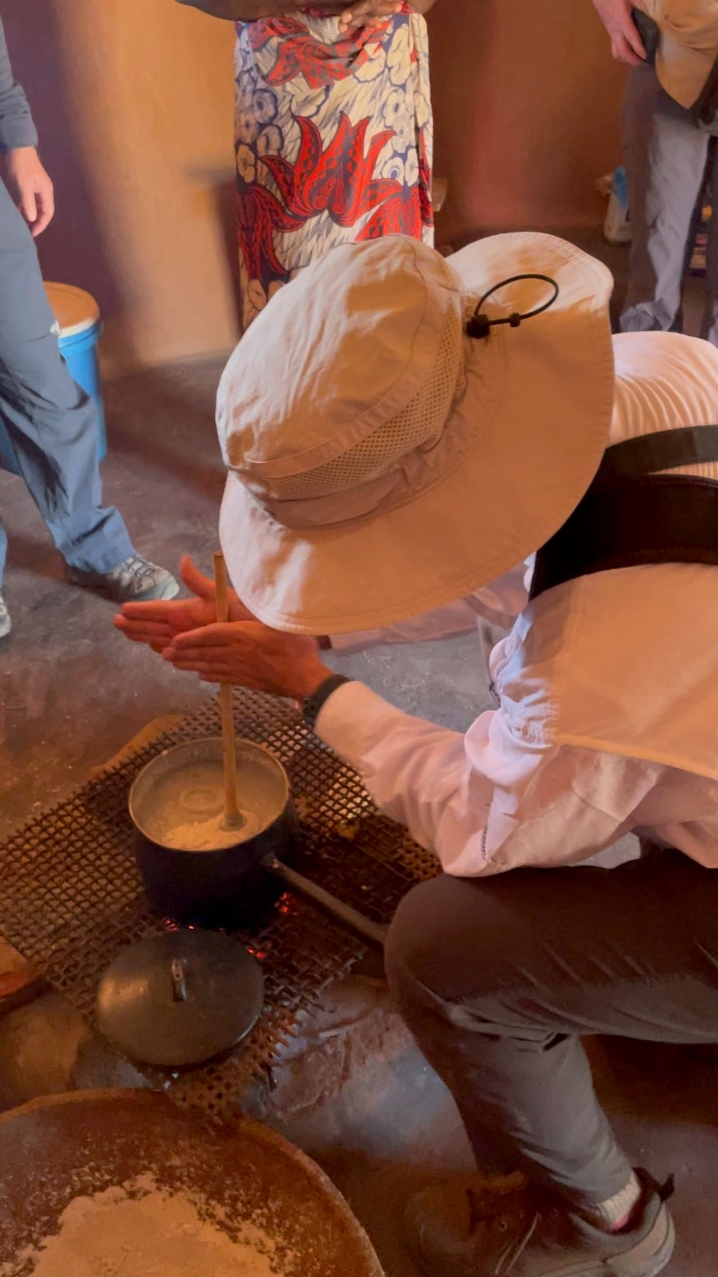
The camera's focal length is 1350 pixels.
Is the metal cooking pot near x=231, y=864 set back farther from the camera than the point at x=590, y=670? Format: JSON
Answer: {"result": true}
So how far away from us is the shirt sleeve near x=483, y=787 in this picture? (in metres) Format: JSON
Answer: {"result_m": 1.22}
I need to know which of the point at x=559, y=567 and the metal pot lid near x=179, y=997 is farther from the camera. Format: JSON
Answer: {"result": "metal pot lid near x=179, y=997"}
